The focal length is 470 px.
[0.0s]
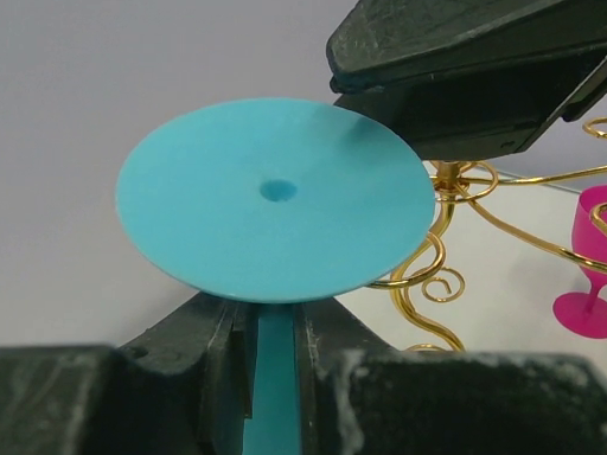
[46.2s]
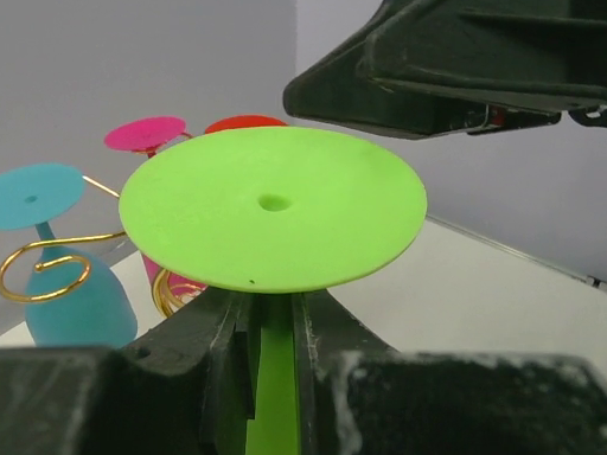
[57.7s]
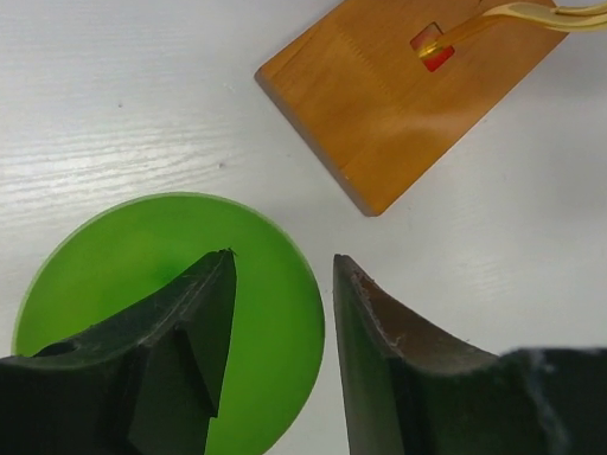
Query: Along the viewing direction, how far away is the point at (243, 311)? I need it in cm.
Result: 14.2 cm
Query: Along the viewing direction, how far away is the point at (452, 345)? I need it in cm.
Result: 8.0 cm
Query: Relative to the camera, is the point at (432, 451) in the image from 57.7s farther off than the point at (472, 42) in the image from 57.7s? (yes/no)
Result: No
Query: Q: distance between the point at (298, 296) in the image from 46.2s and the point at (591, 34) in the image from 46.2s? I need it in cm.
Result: 12.8 cm
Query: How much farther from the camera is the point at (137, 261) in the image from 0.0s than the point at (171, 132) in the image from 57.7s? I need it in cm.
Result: 32.0 cm
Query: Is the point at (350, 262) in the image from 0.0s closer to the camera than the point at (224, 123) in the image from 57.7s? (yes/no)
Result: Yes
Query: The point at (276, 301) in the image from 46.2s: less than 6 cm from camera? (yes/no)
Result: No
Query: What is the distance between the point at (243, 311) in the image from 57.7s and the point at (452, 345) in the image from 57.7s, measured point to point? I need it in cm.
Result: 7.6 cm
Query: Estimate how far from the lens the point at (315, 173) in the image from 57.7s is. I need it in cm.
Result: 31.0 cm
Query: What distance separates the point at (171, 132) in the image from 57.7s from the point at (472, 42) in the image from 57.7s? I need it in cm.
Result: 21.5 cm
